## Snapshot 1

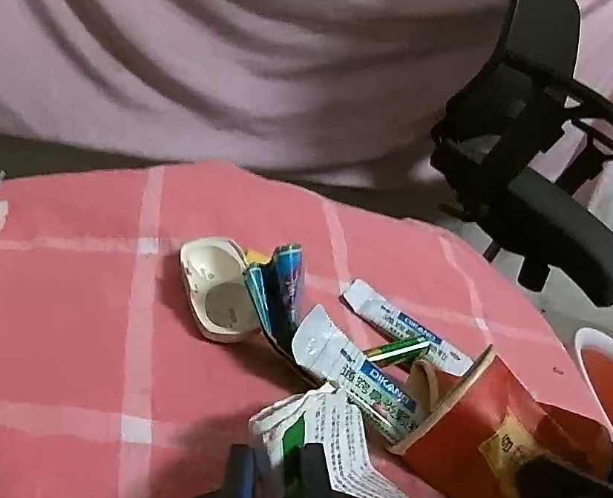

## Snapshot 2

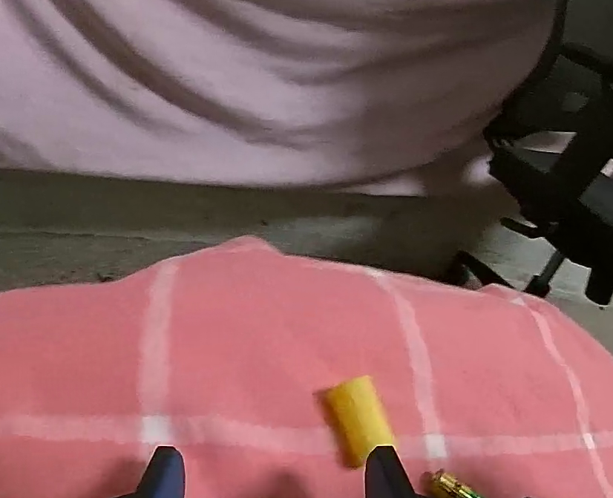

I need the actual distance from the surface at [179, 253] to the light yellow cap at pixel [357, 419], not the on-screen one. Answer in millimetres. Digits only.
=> 931
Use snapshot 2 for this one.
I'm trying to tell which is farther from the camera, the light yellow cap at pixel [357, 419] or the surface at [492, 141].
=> surface at [492, 141]
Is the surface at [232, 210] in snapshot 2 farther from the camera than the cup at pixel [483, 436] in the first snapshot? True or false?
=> true
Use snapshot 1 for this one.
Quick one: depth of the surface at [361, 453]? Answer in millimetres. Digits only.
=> 129
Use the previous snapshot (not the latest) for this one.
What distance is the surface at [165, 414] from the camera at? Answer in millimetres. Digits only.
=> 131
